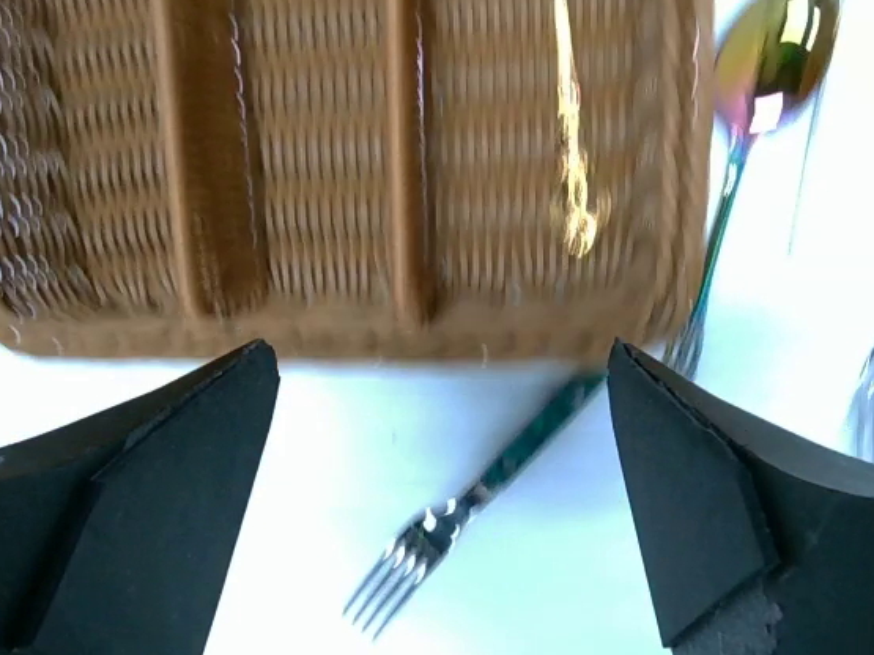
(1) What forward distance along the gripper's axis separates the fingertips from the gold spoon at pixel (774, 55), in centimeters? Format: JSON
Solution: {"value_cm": 15.4}
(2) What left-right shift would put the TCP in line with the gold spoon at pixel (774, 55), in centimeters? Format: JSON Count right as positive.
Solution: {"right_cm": 13.2}
